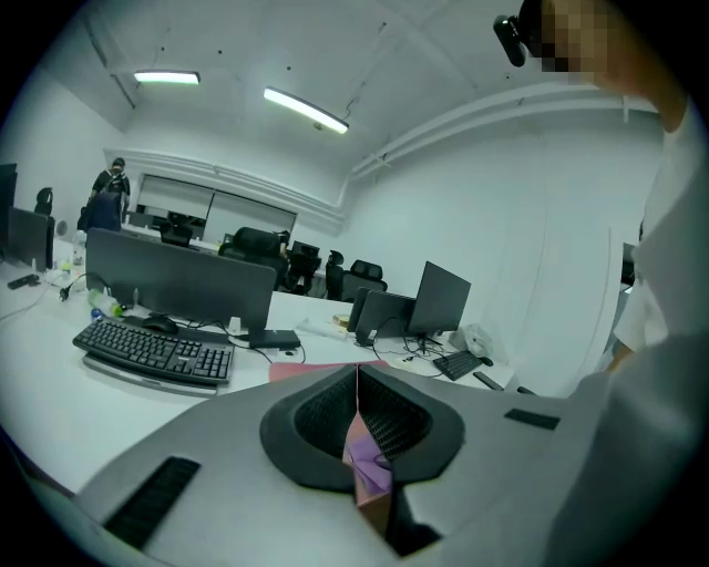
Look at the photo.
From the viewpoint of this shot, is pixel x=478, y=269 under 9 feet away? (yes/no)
Yes.
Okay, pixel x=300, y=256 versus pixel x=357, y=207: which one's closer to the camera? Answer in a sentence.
Weighing pixel x=300, y=256 against pixel x=357, y=207 for camera distance, the nearer is pixel x=300, y=256.
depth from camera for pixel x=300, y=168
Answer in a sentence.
Judging by eye, pixel x=300, y=168 is 9.4 feet from the camera.
